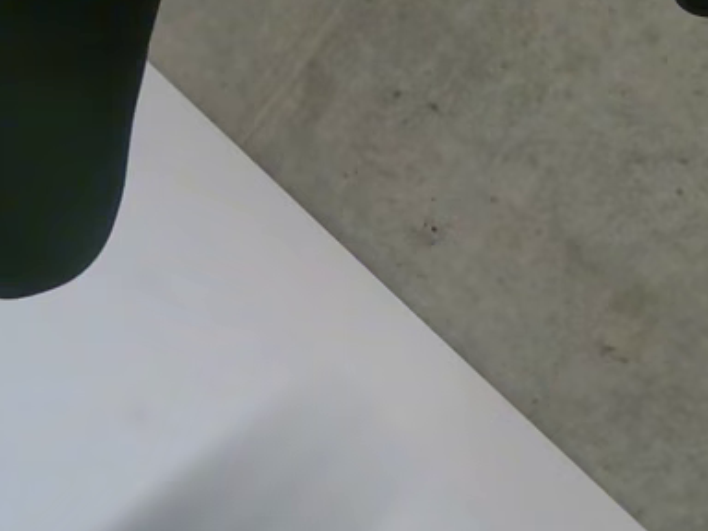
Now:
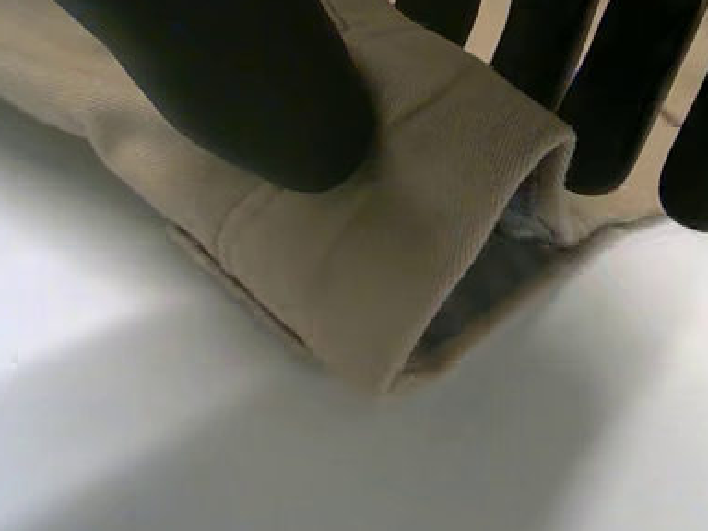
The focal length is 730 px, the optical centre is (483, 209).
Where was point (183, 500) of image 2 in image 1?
out of view
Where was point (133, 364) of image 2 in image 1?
out of view
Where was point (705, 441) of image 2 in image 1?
out of view
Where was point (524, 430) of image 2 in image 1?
out of view
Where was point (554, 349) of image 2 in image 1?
out of view
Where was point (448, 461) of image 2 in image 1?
out of view
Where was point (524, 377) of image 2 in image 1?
out of view
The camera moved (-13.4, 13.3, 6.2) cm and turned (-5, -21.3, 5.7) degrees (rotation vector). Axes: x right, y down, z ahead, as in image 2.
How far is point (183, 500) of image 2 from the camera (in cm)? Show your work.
Same point in image 1: out of view, so can't triangulate
Depth by eye ≈ 11.6 cm
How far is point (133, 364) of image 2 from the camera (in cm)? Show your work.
Same point in image 1: out of view, so can't triangulate
Depth by eye ≈ 13.1 cm
